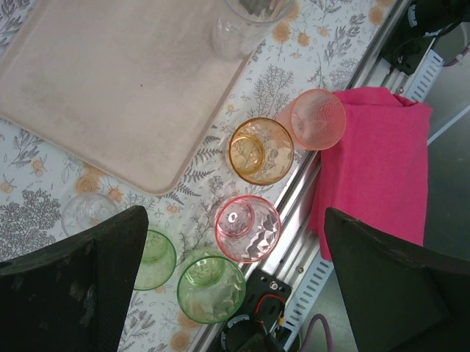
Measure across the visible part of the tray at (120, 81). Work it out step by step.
Physical size ≈ 27.1 cm
Opposite edges: (30, 16), (213, 117)
Apparent size = √((213 − 30)² + (117 − 16)²) = 209 px
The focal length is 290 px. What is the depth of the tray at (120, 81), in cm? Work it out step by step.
Depth = focal length × physical size ÷ apparent size = 290 × 27.1 ÷ 209 = 37.6 cm
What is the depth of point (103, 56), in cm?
39.2
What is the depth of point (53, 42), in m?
0.38
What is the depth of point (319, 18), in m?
0.46
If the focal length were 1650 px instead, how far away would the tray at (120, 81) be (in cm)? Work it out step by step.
Depth = focal length × physical size ÷ apparent size = 1650 × 27.1 ÷ 209 = 213.9 cm
